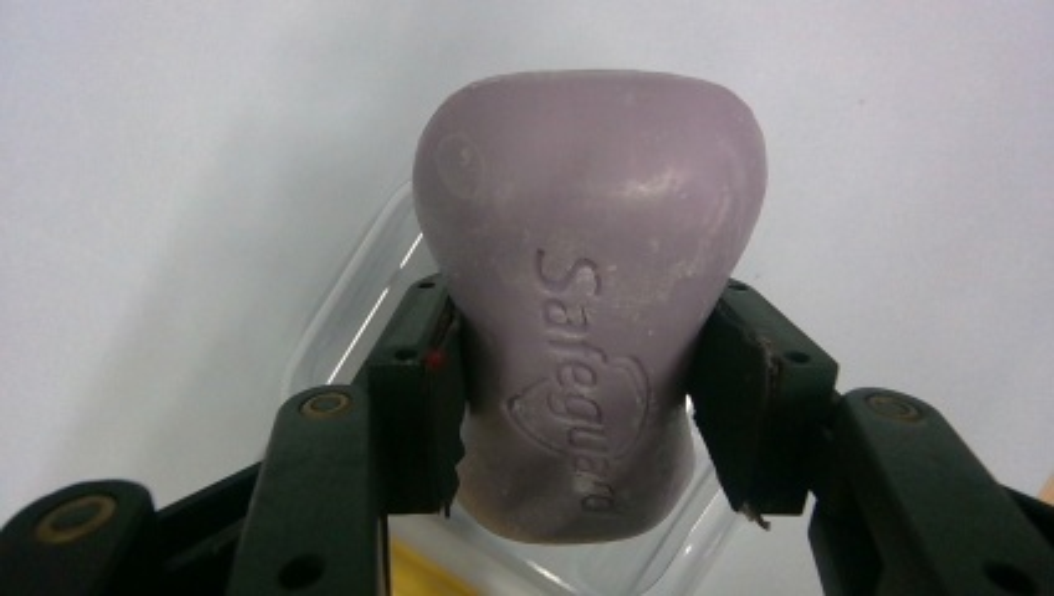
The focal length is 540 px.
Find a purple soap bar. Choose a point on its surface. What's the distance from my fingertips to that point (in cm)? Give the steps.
Where the fingertips would meet: at (573, 334), depth: about 11.4 cm
Purple soap bar: at (585, 286), depth: about 7.7 cm
Forward = object depth - fingertip depth = 7.7 - 11.4 = -3.7 cm
Right of the fingertips: about -0.1 cm
Down from the fingertips: about -0.9 cm
Distance = sqrt(forward^2 + right^2 + down^2) = sqrt((-3.7)^2 + (-0.1)^2 + (-0.9)^2) = 3.8 cm
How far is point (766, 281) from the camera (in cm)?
16.8
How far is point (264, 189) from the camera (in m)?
0.170
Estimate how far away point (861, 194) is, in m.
0.167
